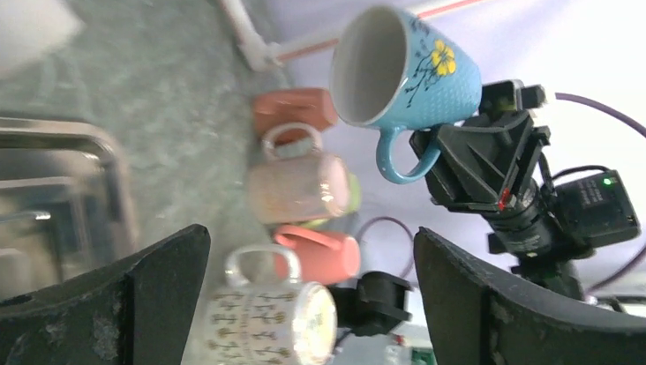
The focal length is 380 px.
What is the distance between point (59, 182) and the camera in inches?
11.19

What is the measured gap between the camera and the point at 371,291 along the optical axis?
0.55 meters

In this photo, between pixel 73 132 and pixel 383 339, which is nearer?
pixel 73 132

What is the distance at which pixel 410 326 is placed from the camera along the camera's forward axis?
0.54 meters

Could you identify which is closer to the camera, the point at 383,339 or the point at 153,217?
the point at 153,217

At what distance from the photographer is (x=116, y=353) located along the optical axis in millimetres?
84

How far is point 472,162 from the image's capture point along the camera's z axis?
0.31 meters

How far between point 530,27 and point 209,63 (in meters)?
0.48

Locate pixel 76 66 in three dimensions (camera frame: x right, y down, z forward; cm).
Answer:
(-20.1, -9.5, 31.0)

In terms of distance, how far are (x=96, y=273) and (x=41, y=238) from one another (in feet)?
0.74

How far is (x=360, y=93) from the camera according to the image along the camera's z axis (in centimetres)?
30.1

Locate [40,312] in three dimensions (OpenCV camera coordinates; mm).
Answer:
(-49, 23, 66)

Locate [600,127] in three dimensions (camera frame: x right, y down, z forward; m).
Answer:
(0.471, -0.094, 0.639)

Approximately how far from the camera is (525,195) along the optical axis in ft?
1.12

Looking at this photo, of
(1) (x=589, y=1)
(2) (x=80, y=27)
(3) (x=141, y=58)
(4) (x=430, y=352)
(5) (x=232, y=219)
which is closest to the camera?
(2) (x=80, y=27)

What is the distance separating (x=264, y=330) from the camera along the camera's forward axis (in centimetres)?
36.2

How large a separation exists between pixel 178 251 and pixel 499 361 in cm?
9.3

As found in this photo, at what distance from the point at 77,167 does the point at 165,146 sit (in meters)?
0.10

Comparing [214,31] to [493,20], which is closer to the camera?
[214,31]

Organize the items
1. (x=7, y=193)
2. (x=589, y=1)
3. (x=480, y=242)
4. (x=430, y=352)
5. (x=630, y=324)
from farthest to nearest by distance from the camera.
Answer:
(x=430, y=352)
(x=480, y=242)
(x=589, y=1)
(x=7, y=193)
(x=630, y=324)

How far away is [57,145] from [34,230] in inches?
2.56

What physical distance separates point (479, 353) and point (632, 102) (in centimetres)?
71.1

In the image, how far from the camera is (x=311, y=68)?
709mm
